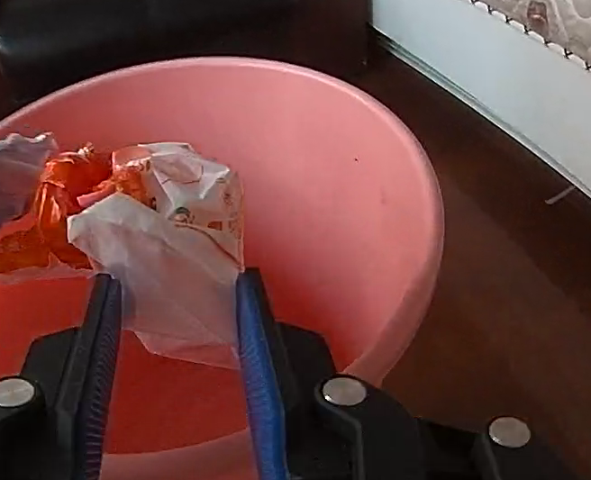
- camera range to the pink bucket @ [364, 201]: 27cm
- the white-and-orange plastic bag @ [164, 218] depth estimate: 12cm
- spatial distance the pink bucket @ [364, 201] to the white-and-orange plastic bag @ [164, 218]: 16cm
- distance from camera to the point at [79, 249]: 13cm
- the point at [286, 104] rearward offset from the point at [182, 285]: 16cm
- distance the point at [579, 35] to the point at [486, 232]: 34cm
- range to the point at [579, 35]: 66cm
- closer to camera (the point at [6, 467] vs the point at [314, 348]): The point at [6, 467]
